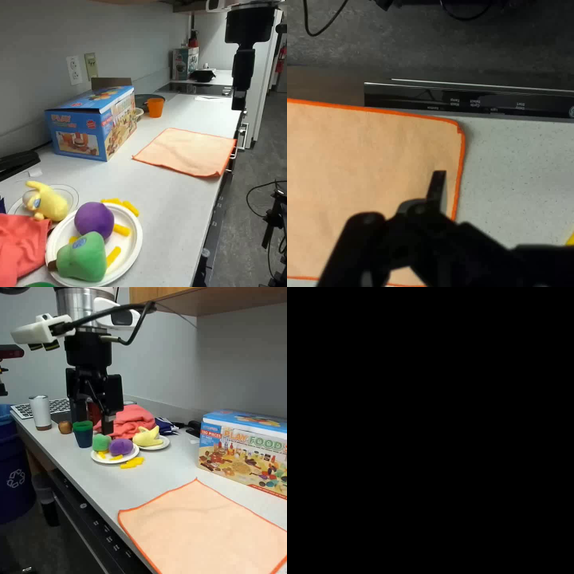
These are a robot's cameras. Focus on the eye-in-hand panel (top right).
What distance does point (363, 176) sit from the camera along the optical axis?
1.346 feet

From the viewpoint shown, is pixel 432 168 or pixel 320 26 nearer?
pixel 432 168

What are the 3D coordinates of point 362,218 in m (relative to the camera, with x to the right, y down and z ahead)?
(-0.024, 0.027, 0.110)

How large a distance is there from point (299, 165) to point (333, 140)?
6.1 cm

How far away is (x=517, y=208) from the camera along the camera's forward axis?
405 millimetres

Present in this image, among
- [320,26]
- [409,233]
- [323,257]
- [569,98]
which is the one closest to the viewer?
[409,233]

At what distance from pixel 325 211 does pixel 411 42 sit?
944 mm

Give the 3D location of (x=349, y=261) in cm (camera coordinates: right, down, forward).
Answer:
(-2.4, 3.5, 9.2)

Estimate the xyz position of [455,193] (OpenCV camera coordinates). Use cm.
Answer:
(3.5, 6.9, 40.3)

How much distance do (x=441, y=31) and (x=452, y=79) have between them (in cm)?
19.4

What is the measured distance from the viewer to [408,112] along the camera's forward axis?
0.38 m

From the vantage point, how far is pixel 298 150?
0.41m

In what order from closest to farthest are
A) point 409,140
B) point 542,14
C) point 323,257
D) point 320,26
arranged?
point 409,140 < point 323,257 < point 542,14 < point 320,26

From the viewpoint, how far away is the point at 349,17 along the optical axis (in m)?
1.22

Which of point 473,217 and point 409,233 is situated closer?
point 409,233

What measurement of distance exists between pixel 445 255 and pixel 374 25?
1.26 meters

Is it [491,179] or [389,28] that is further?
[389,28]

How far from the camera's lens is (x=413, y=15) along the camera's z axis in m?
1.19

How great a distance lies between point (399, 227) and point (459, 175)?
0.28 metres

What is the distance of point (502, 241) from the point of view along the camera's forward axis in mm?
425

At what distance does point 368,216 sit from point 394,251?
0.02 meters

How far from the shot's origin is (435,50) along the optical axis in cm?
122.1

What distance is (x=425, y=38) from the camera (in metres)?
1.21
